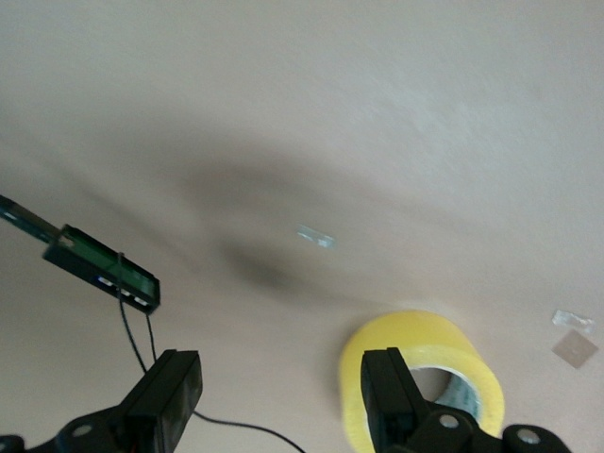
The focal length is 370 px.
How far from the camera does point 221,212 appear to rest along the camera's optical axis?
0.865 feet

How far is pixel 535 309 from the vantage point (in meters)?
0.279

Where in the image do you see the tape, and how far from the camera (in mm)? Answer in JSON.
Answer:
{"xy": [425, 354], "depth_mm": 228}

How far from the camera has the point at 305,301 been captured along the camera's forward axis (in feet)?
0.921

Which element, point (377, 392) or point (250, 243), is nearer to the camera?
point (377, 392)

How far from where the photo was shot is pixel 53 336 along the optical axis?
29.2 centimetres

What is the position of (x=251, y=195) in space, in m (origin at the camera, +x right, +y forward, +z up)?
(-0.038, 0.260, 0.025)

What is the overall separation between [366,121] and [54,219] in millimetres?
236

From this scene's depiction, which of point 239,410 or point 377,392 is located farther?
point 239,410

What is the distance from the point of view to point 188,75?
239 mm

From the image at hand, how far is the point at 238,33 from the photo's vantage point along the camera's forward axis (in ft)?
0.762

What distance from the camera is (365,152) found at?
0.251 meters

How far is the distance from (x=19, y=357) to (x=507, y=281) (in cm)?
39.3

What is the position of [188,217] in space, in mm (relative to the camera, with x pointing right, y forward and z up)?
(-85, 265, 9)

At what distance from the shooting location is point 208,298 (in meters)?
0.281

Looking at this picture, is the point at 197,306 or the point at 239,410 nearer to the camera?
the point at 197,306

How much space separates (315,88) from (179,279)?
0.170 m

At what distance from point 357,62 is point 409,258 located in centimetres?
14.0
